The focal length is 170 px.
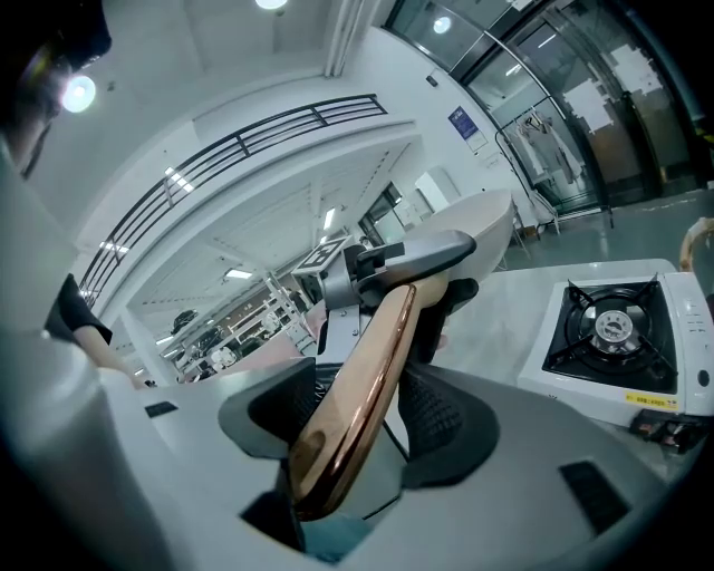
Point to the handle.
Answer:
(368, 367)

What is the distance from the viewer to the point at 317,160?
5.911 ft

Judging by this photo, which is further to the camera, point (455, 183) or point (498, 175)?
point (455, 183)

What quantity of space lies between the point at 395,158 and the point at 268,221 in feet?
9.34

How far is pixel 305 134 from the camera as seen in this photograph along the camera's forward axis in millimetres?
1707

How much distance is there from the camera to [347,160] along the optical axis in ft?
6.82

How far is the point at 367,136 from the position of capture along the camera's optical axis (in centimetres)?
200.5

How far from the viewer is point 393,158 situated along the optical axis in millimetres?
3065

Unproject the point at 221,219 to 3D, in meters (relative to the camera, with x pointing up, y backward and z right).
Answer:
(0.675, -1.521, -1.541)

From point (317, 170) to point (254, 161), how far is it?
0.77 m

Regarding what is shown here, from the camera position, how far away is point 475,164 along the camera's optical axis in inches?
75.15

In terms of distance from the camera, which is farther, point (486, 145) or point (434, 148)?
point (434, 148)

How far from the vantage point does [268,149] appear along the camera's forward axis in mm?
1572

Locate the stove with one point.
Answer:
[614, 335]

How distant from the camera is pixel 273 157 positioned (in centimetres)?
157.3

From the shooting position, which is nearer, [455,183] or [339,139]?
[339,139]

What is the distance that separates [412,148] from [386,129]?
0.78 m

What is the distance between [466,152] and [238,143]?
10.777 feet

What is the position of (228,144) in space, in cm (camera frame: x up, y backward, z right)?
(191.9, -163.8, -186.2)
